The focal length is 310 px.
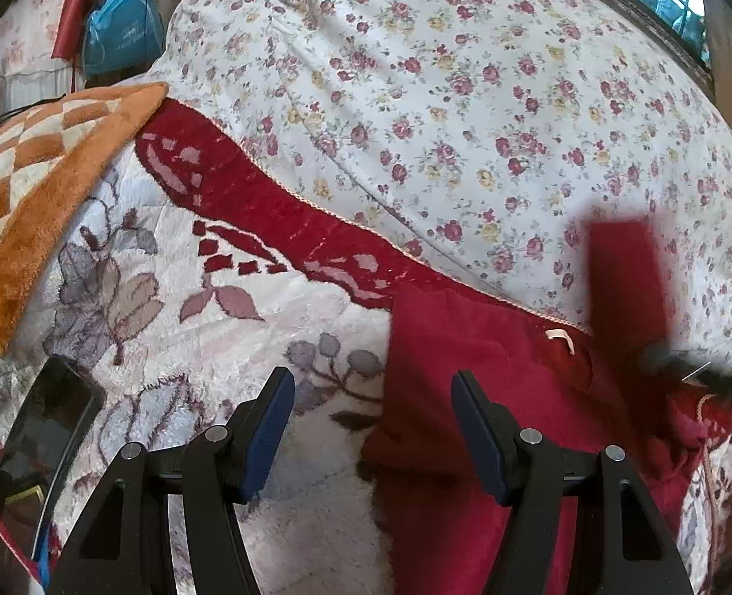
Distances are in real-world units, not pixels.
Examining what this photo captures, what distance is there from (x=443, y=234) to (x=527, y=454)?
329 millimetres

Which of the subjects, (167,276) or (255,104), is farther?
(255,104)

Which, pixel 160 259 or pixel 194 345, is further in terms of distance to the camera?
pixel 160 259

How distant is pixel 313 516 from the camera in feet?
0.45

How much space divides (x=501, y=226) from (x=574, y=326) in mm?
186

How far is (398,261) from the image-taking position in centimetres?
36.2

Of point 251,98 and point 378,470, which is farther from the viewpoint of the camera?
point 251,98

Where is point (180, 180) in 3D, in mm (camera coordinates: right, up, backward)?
(-199, 126, -272)

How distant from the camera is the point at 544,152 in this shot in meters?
0.32

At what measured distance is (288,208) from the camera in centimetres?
36.0

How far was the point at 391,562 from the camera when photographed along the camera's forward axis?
12.5 centimetres

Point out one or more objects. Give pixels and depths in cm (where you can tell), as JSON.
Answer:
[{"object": "floral quilt", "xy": [475, 98], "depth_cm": 32.7}, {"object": "window", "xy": [671, 2]}]

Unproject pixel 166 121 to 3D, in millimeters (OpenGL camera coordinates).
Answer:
(-241, 212, -271)

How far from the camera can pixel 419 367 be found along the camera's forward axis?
198mm

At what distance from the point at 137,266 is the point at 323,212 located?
23.0 cm

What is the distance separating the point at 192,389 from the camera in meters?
0.18

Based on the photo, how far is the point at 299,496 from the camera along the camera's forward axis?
145mm

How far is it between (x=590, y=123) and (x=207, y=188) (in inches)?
19.80
